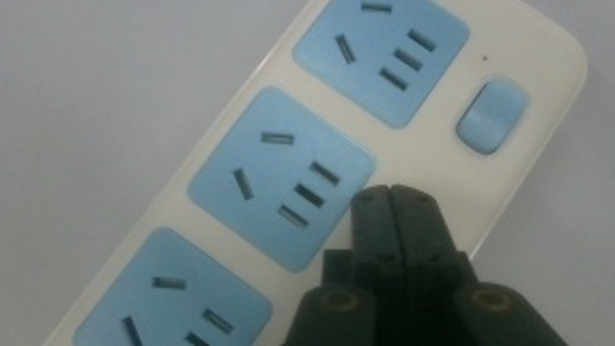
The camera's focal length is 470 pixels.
[request] If the robot visits the blue switch first and then the strip, which way does it travel between them, right or left?
[reply] Left.
[request] If a scanner bar swept this photo starting at its right side, which would it pass over later, the blue switch or the strip?
[reply] The strip.
